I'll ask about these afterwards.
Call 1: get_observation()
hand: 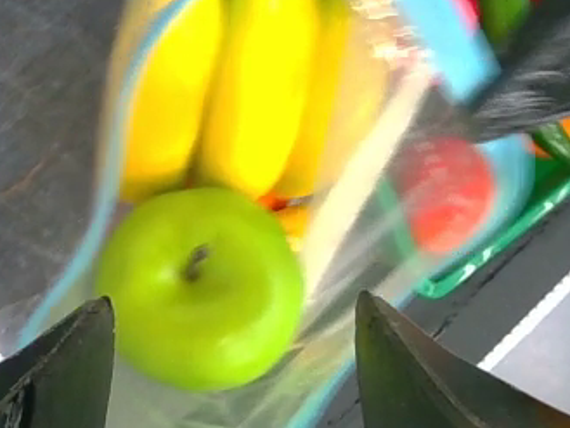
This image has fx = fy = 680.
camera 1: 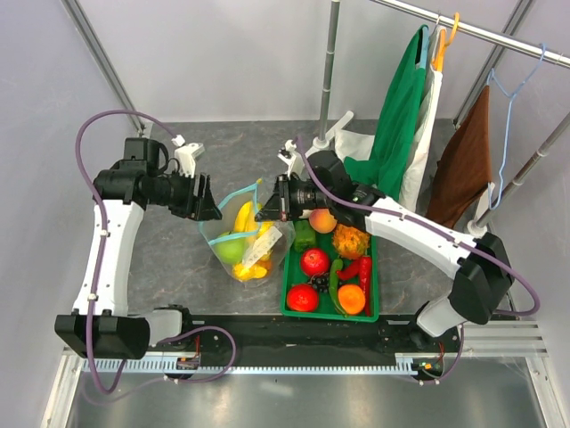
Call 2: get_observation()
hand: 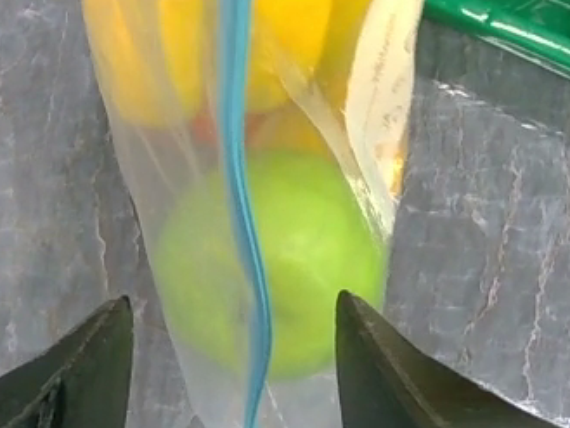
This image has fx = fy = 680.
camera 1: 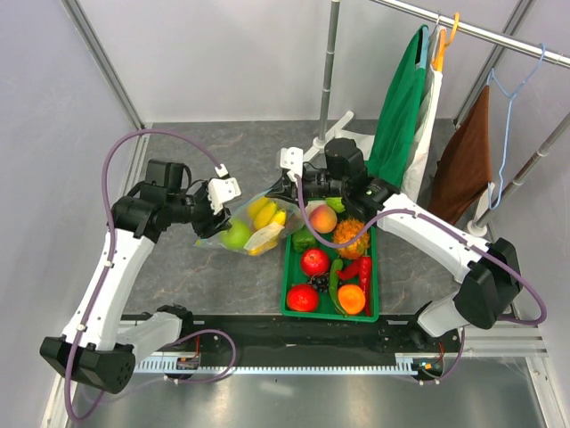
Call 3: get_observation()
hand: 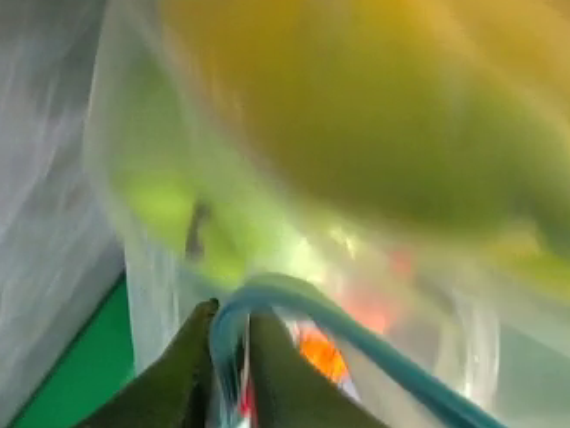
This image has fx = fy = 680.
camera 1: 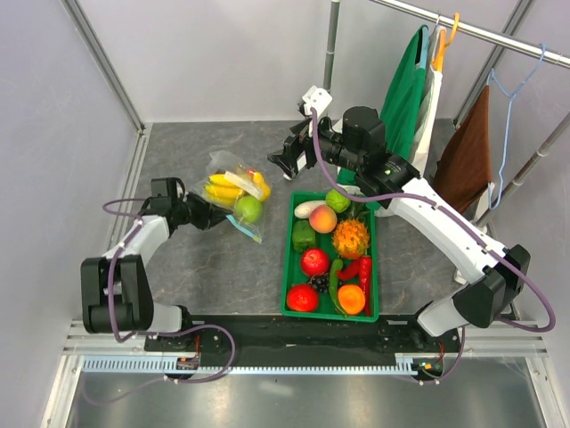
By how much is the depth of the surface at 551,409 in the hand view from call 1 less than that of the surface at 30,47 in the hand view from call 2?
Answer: 30.4 centimetres
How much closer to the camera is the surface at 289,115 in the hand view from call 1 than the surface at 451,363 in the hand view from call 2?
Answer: 13.1 centimetres
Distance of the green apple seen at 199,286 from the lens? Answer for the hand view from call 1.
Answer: 24.1 centimetres
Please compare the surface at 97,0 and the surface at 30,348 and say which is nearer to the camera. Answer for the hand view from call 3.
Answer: The surface at 97,0
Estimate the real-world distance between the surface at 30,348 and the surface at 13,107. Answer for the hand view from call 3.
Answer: 14.5 centimetres
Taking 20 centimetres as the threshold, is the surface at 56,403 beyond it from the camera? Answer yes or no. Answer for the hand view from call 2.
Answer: No
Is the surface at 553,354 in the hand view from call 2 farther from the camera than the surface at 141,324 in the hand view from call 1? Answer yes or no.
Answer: Yes
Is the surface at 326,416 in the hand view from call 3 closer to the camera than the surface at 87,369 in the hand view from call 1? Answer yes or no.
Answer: Yes
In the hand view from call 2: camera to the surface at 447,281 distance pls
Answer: 37.4 centimetres
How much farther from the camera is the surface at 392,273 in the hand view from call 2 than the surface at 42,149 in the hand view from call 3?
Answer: 15.0 centimetres
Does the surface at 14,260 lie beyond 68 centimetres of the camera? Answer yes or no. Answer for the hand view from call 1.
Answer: No
